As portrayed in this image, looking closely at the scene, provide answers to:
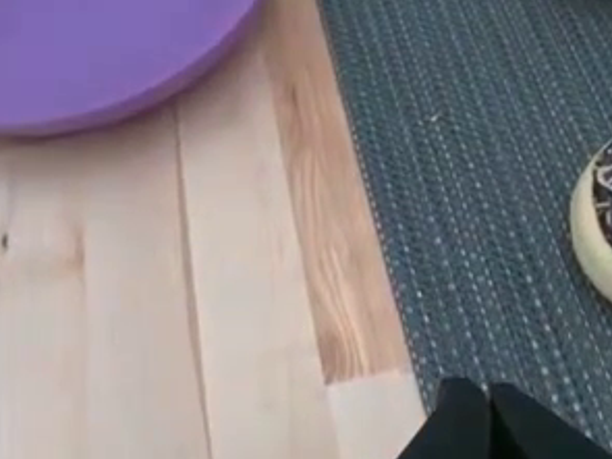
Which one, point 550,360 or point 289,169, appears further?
point 289,169

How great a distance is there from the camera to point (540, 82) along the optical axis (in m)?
0.298

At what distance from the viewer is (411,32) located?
329mm

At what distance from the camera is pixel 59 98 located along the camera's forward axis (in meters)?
0.337

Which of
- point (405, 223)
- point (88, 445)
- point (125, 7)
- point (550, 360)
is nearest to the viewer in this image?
point (550, 360)

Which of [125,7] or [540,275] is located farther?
[125,7]

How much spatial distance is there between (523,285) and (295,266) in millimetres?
90

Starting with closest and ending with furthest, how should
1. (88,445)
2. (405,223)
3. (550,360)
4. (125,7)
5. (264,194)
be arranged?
1. (550,360)
2. (88,445)
3. (405,223)
4. (264,194)
5. (125,7)

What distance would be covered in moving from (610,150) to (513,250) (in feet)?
0.171

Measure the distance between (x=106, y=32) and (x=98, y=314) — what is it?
0.152 meters

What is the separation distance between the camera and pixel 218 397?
0.820 ft

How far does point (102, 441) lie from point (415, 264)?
13.1 cm

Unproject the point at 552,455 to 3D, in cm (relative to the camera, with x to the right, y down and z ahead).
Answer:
(2.8, 2.6, 7.2)

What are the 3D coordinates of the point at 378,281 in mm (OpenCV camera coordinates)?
(29, 20, 261)

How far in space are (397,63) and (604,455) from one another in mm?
270

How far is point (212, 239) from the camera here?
0.287 metres

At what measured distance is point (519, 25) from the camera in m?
0.318

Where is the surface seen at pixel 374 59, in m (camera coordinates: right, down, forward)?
(0.034, -0.080, 0.324)

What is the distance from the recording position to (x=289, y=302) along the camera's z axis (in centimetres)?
26.5

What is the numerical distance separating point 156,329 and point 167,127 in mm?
100

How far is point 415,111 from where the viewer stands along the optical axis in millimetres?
303

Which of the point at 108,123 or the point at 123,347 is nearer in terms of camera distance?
the point at 123,347

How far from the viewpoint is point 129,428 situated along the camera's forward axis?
0.822ft
